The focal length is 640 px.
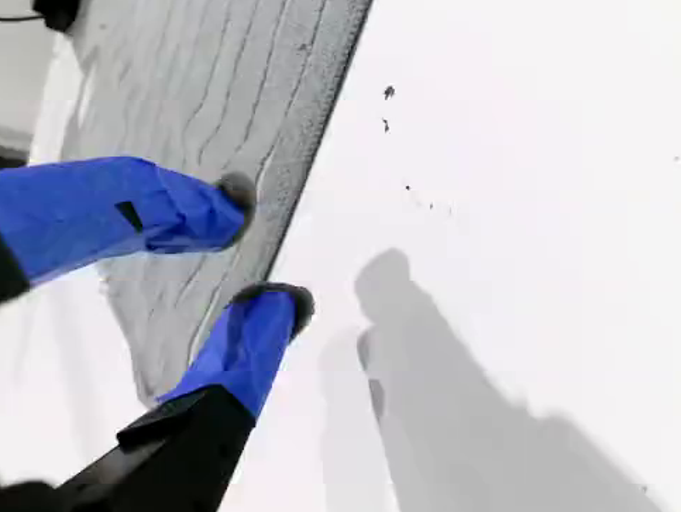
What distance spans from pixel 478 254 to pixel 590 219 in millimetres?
25

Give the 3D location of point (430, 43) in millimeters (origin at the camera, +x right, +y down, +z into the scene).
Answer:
(21, -50, 149)

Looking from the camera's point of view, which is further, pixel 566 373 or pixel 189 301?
pixel 189 301

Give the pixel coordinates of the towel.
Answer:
(237, 24)

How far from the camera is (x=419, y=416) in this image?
5.37 inches

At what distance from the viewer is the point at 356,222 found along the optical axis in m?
0.16

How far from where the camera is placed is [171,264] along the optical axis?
0.26 metres

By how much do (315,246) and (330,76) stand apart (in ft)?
0.16

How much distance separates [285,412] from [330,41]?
0.347 feet

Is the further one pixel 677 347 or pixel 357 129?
pixel 357 129

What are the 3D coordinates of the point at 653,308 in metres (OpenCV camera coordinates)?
(0.049, 0.008, 0.100)

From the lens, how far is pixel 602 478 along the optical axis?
0.10 m

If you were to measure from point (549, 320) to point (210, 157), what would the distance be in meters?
0.16

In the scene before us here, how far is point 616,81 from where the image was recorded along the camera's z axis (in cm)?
11.0

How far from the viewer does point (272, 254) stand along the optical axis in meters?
0.20

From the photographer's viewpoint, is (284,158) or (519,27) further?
(284,158)

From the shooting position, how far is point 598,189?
0.360 feet

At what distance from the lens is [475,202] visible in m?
0.13
